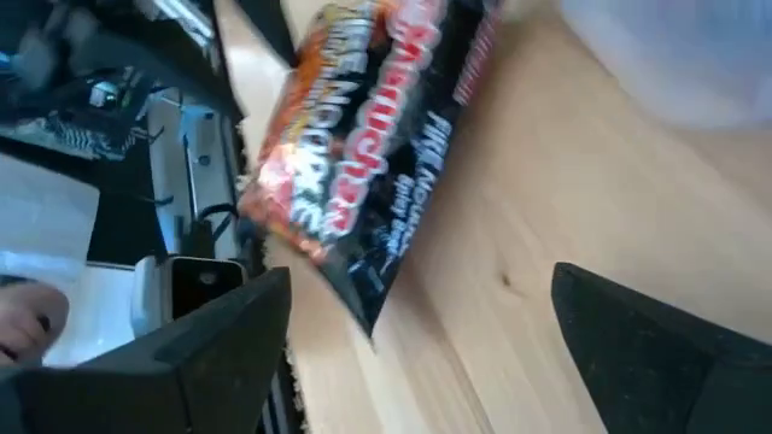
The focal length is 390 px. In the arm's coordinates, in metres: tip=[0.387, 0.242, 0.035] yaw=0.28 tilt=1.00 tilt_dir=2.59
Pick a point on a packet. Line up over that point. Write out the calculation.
Packet: at (346, 168)
Going straight down, the gripper lands at: (499, 293)
Offset right in the picture ≈ -0.036 m
Offset up in the picture ≈ 0.046 m
Picture right, in the arm's axes = (cos(yaw), sin(yaw)) = (cos(0.28), sin(0.28)) = (0.961, 0.276)
Picture up, in the arm's axes = (-sin(yaw), cos(yaw)) = (-0.276, 0.961)
Move = offset right × picture right + offset up × picture up = -0.036 × (0.961, 0.276) + 0.046 × (-0.276, 0.961) = (-0.047, 0.034) m
Target = tip + move = (0.387, 0.242) + (-0.047, 0.034) = (0.340, 0.276) m
Length of the move = √((-0.047)² + 0.034²) = 0.058 m
Lined up before the move (within 0.02 m)? 0.058 ≥ 0.02, so no
